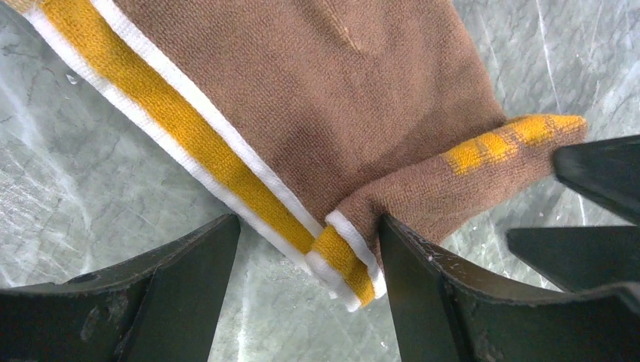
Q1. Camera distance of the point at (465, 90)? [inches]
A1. 6.1 in

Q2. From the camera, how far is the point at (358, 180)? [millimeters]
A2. 145 mm

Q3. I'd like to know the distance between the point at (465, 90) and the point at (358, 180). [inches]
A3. 2.7 in

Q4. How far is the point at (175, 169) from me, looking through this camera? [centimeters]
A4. 14.0 cm

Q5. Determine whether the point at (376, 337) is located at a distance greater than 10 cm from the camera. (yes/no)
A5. yes

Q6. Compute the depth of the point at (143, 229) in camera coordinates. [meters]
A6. 0.140 m

